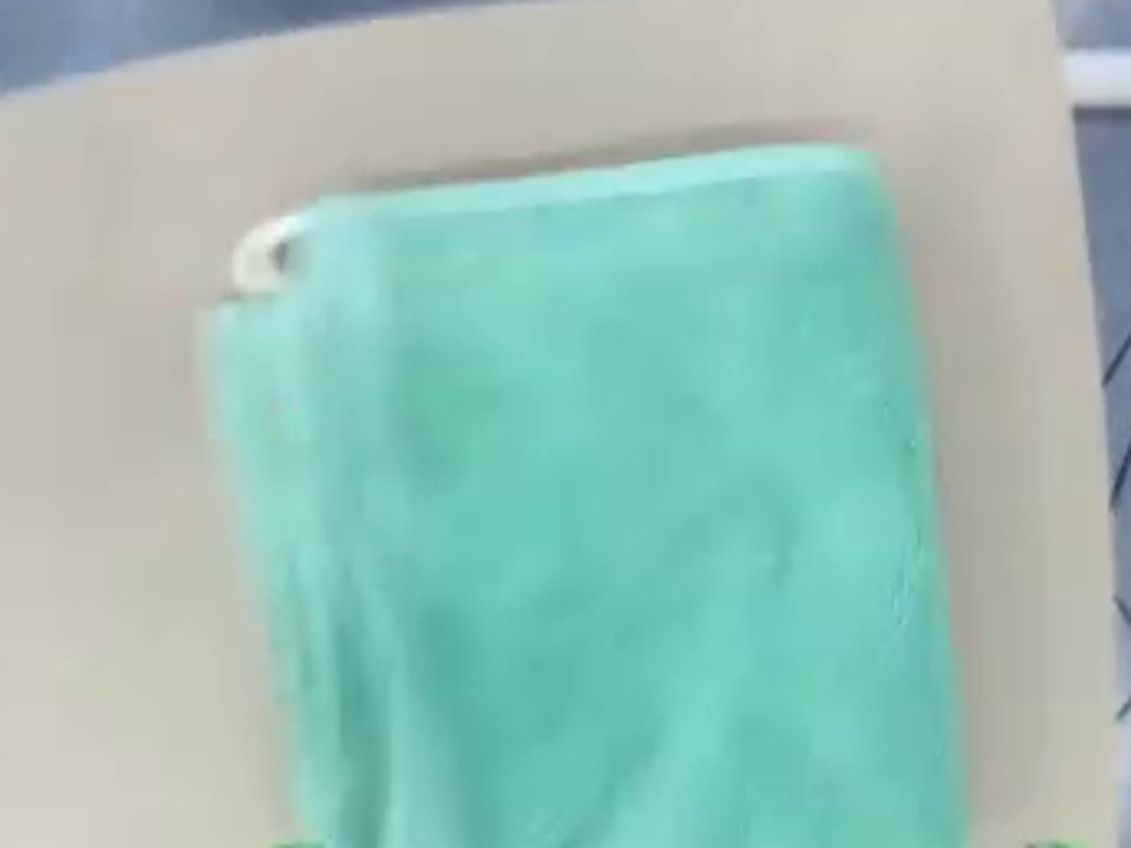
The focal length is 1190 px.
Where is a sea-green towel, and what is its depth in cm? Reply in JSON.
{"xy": [580, 461], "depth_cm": 27.8}
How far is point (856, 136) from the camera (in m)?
0.296
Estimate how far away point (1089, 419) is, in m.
0.299
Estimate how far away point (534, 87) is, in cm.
29.8
